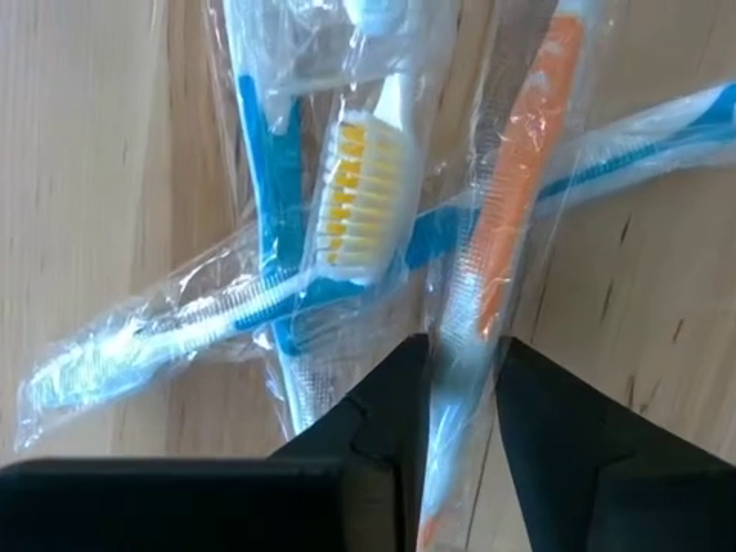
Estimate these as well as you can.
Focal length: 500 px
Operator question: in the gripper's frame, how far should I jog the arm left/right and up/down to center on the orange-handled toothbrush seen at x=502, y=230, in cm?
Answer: 0.8 to the right, then 2.9 up
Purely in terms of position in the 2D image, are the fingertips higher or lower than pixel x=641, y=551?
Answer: higher
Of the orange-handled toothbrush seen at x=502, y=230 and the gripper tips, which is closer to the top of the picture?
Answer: the orange-handled toothbrush seen at x=502, y=230
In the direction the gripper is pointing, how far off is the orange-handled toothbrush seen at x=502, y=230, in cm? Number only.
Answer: 0.7
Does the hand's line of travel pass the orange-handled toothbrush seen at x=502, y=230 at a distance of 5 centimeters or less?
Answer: yes
